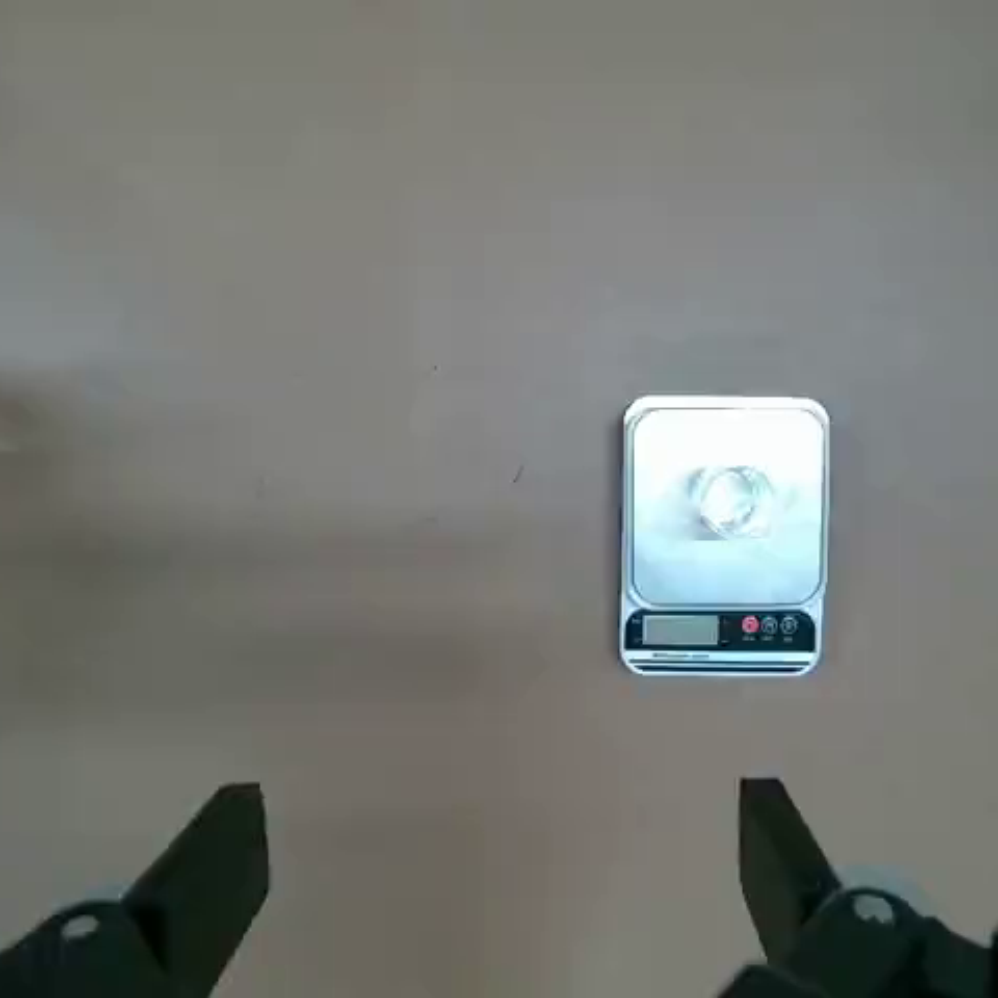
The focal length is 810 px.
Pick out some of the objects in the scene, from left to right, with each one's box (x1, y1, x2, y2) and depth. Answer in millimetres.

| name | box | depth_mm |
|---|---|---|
| white digital scale | [620, 395, 830, 676] | 563 |
| clear glass cup | [688, 466, 778, 539] | 563 |

